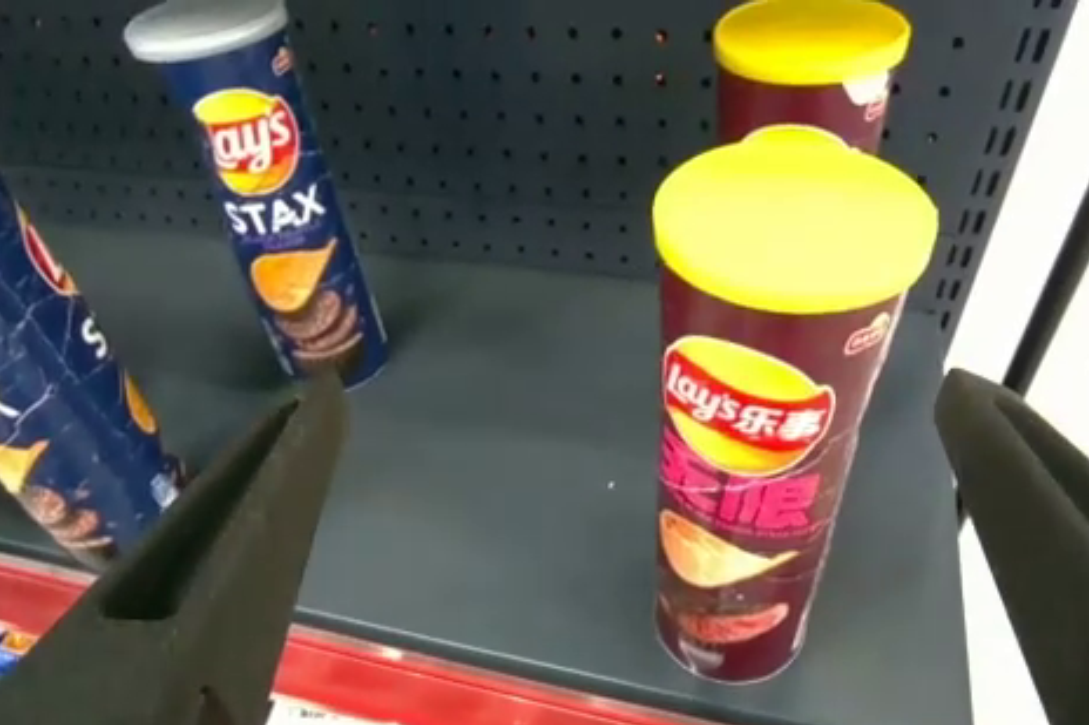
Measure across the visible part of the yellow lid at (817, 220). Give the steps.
Real size ≈ 6.6 cm
Edge pixels: (653, 220), (937, 220)
Apparent size = 937 − 653 = 284 px
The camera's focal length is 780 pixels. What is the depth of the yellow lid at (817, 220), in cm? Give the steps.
Depth = focal length × real size / apparent size = 780 × 6.6 / 284 = 18.1 cm
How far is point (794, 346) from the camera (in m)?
0.177
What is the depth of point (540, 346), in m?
0.491
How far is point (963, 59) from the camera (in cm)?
40.1
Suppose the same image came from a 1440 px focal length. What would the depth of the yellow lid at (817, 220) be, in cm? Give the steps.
Depth = focal length × real size / apparent size = 1440 × 6.6 / 284 = 33.5 cm
